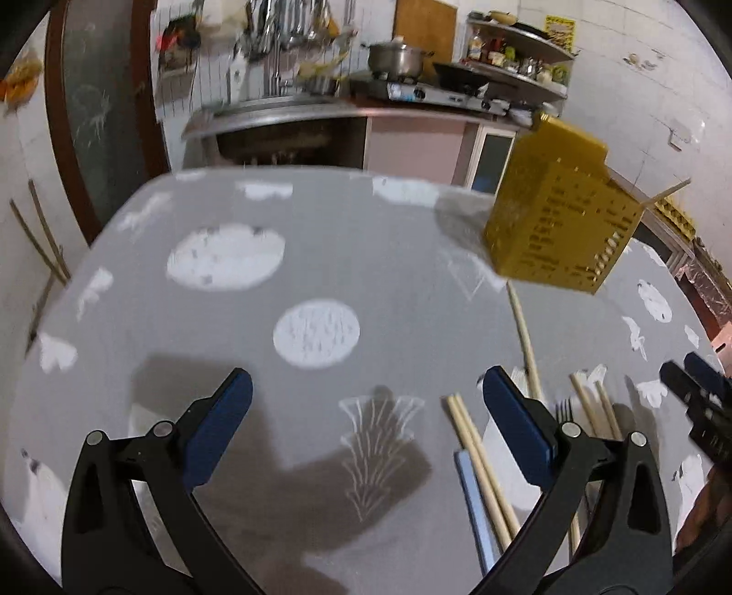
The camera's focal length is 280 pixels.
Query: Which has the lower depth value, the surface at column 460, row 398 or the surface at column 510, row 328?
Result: the surface at column 460, row 398
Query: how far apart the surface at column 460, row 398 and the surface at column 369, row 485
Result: 0.081 m
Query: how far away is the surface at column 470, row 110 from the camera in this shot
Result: 1.087 m
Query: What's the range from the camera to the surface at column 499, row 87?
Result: 1.441 m
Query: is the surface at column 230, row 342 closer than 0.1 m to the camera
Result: no
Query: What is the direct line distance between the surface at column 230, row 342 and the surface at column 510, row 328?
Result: 0.222 m
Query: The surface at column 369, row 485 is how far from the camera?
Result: 0.130 m
